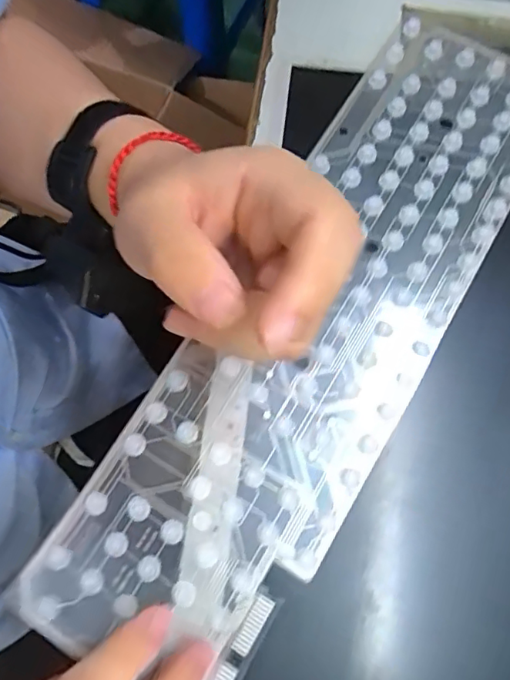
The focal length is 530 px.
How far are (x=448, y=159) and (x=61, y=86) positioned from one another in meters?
0.228

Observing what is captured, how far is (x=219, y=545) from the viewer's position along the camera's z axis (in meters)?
0.247

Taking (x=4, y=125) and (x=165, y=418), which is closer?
(x=165, y=418)

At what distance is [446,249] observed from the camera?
0.303 m

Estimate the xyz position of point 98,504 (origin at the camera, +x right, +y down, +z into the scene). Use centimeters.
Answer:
(-7.5, 7.9, 25.0)

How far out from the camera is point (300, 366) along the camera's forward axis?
27.5cm

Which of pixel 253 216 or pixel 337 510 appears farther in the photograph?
pixel 337 510

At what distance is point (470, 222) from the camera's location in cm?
31.0

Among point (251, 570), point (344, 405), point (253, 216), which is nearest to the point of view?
point (253, 216)

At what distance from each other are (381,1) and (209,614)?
40.1cm

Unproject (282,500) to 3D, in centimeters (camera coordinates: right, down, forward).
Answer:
(1.2, 7.6, 25.5)

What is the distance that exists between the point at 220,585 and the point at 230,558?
0.040 feet

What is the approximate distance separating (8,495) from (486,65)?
418 millimetres

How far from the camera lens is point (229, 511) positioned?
252 millimetres

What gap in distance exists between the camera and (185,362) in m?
0.271

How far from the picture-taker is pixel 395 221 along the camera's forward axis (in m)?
0.306

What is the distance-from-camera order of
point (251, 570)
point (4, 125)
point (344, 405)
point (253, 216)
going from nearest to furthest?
point (253, 216), point (251, 570), point (344, 405), point (4, 125)

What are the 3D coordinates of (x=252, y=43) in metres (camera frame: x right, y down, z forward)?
(-0.010, -0.735, 1.327)

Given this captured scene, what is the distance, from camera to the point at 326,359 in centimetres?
27.7

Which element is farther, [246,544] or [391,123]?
[391,123]

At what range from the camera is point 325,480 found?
0.853 ft

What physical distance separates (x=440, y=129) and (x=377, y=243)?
88 mm
